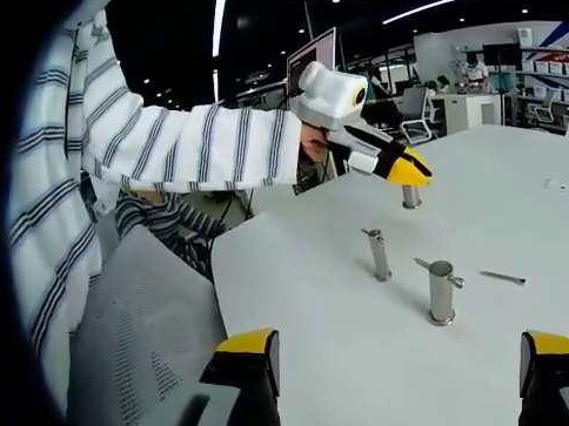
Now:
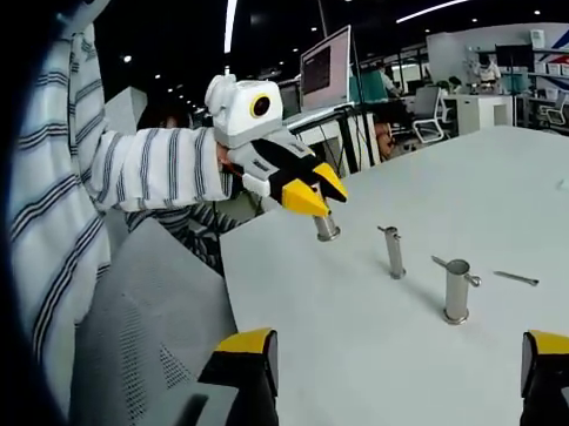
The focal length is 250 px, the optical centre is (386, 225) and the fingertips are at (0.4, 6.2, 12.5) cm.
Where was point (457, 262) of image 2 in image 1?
[440, 263]
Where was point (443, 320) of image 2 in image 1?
[429, 322]
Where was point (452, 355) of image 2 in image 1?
[438, 356]
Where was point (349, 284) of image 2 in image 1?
[336, 286]
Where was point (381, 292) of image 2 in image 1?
[367, 295]
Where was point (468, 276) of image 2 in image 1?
[451, 277]
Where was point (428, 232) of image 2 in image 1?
[414, 234]
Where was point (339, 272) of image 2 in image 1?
[326, 275]
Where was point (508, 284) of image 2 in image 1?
[494, 284]
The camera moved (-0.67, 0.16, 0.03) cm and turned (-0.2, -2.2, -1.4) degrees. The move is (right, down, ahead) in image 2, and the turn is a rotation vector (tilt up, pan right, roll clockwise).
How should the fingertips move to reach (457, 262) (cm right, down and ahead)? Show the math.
Same point in image 1: (440, 263)
Lens distortion: small
Without the rotation = (440, 263) rotated by (0.2, 2.2, 1.4) degrees = (449, 264)
Parallax in x = 449 − 457 = -8 px, too small to triangulate
Depth ≈ 19.4 cm
Right of the camera ≈ 5.7 cm
Down from the camera ≈ 3.0 cm
From the fingertips = (right, down, depth) − fingertips = (5.7, 3.0, 19.4) − (0.4, 6.2, 12.5) = (5.3, -3.2, 6.9) cm
Would closing now pinch that exact spot? no
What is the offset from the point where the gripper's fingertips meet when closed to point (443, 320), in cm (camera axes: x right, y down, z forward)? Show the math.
Same point in image 1: (429, 322)
Lens distortion: small
Without the rotation = (429, 322) rotated by (0.2, 2.2, 1.4) degrees = (436, 323)
Parallax in x = 436 − 443 = -7 px, too small to triangulate
Depth ≈ 22.1 cm
Right of the camera ≈ 5.4 cm
Down from the camera ≈ 9.1 cm
From the fingertips = (right, down, depth) − fingertips = (5.4, 9.1, 22.1) − (0.4, 6.2, 12.5) = (5.0, 2.9, 9.6) cm
Would closing now pinch that exact spot? no
